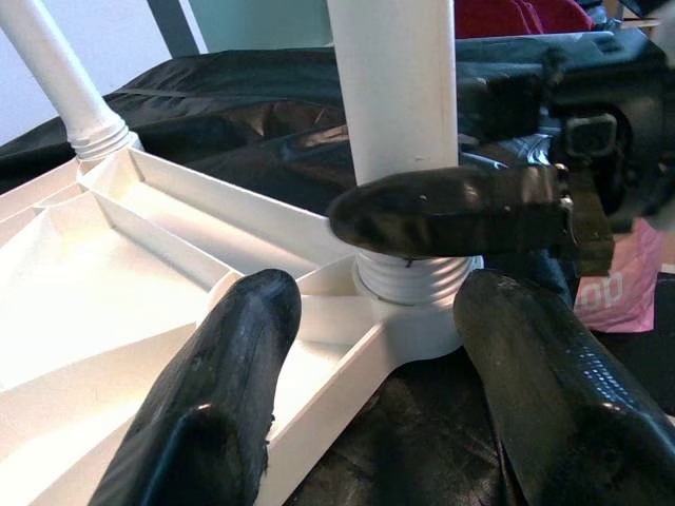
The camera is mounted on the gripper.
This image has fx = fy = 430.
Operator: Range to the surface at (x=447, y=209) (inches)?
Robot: Along the camera's viewing axis, the surface at (x=447, y=209) is 4.3 in out.
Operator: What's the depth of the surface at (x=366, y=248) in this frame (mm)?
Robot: In this image, the depth of the surface at (x=366, y=248) is roughly 122 mm.
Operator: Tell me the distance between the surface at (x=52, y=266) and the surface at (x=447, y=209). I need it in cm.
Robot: The 3D distance between the surface at (x=52, y=266) and the surface at (x=447, y=209) comes to 24.6 cm.
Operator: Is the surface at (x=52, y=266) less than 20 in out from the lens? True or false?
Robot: true
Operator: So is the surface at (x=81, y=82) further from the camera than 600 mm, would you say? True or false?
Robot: false
